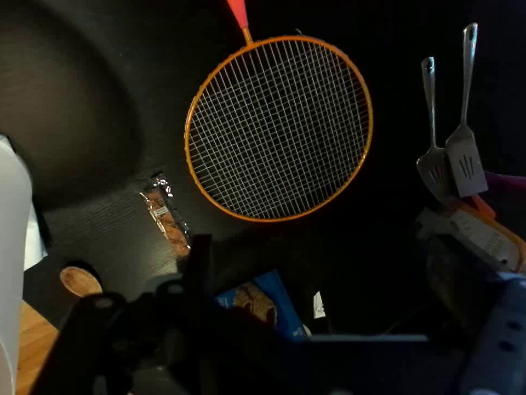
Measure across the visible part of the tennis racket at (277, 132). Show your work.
Real span ≈ 29.7 cm
Opposite edges: (247, 221), (311, 37)
Span in pixels = √((311 - 247)² + (221 - 37)²) = 195 px
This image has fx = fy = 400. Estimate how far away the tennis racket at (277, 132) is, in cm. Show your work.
Depth = focal length · real span / span in pixels = 400 · 29.7 / 195 = 60.9 cm
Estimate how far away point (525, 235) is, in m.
0.860
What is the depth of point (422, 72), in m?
0.621
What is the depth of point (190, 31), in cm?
52.0
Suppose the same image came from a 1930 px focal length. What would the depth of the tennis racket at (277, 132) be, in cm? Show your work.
Depth = focal length · real span / span in pixels = 1930 · 29.7 / 195 = 294.0 cm
